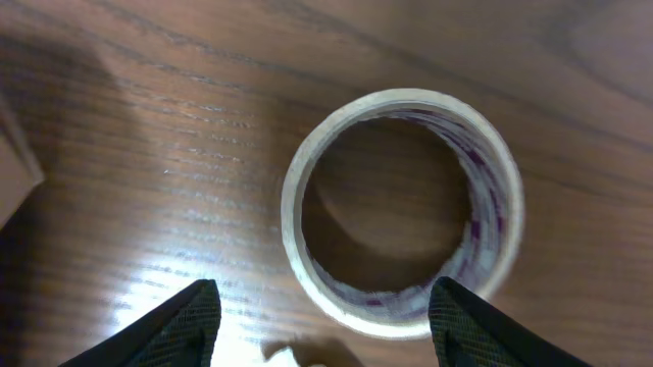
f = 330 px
Query: Say which of the small brown cardboard box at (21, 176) and the tape roll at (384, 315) is closer to the gripper's fingertips. Use a full sentence.
Result: Between the small brown cardboard box and the tape roll, the closer to the fingers is the tape roll.
